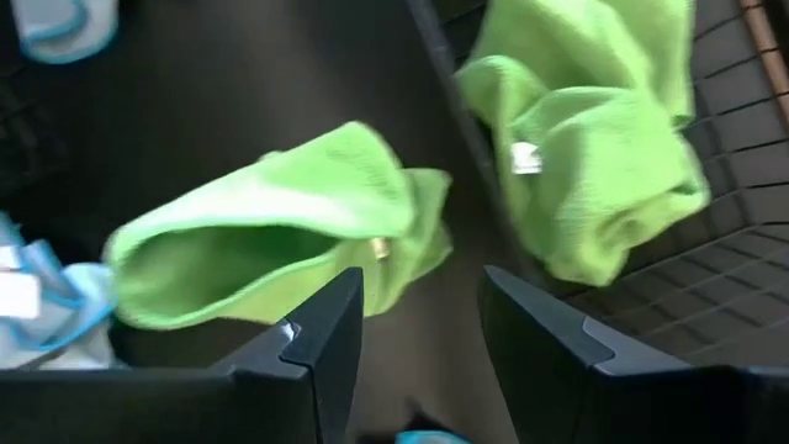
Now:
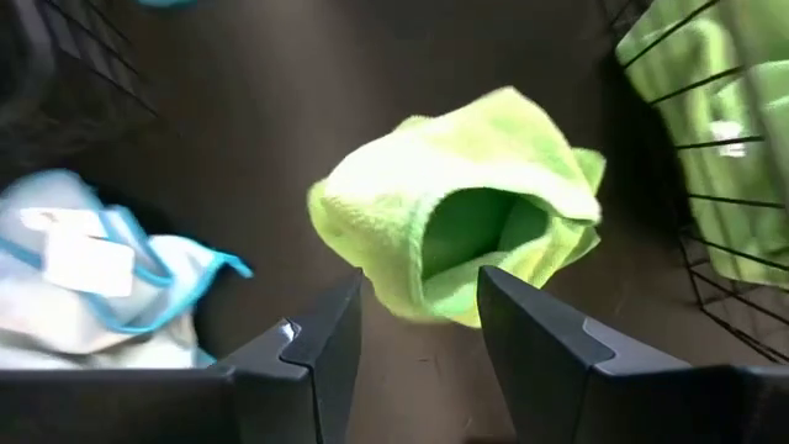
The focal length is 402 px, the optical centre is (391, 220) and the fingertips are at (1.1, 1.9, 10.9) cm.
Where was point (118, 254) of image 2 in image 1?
[25, 282]
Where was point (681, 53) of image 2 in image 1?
[484, 85]
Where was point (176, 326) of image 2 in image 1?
[90, 341]
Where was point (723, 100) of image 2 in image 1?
[522, 123]
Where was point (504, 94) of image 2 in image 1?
[346, 128]
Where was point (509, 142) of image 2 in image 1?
[345, 168]
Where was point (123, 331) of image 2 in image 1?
[39, 348]
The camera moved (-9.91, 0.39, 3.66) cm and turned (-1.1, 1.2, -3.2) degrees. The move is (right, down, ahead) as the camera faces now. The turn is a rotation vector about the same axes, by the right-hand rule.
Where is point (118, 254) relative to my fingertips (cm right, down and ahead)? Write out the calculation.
Match in image 1: (25, 282)
Lens distortion: small
With the camera's turn undone = (25, 282) rotated by (1.1, -1.2, 3.2) degrees = (7, 254)
Shift in x = 7 - 118 = -111 px
Pixels from centre = 7 - 391 = -384 px
Depth = (focal length * move right - pixels from centre * move ahead) / shift = (402 * (-9.91) - (-384) * 3.66) / (-111) = (-3983.82 - (-1405.44)) / (-111) = -2578.38 / (-111) = 23.2 cm
Right of the camera = (x - centre x) * depth / focal length = (118 - 391) * 23.2 / 402 = -15.8 cm
Down from the camera = (y - centre y) * depth / focal length = (254 - 220) * 23.2 / 402 = 2.0 cm
From the fingertips = (right, down, depth) - fingertips = (-15.8, 2.0, 23.2) - (1.1, 1.9, 10.9) = (-16.9, 0.1, 12.3) cm
Between the fingers? no
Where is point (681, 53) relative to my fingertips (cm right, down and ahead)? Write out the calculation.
Match in image 1: (484, 85)
Lens distortion: small
With the camera's turn undone = (484, 85) rotated by (1.1, -1.2, 3.2) degrees = (483, 82)
Shift in x = 483 - 681 = -198 px
Pixels from centre = 483 - 391 = 92 px
Depth = (focal length * move right - pixels from centre * move ahead) / shift = (402 * (-9.91) - 92 * 3.66) / (-198) = (-3983.82 - 336.72) / (-198) = -4320.54 / (-198) = 21.8 cm
Right of the camera ≈ 15.9 cm
Down from the camera ≈ -9.2 cm
From the fingertips = (right, down, depth) - fingertips = (15.9, -9.2, 21.8) - (1.1, 1.9, 10.9) = (14.8, -11.1, 10.9) cm
Between the fingers? no
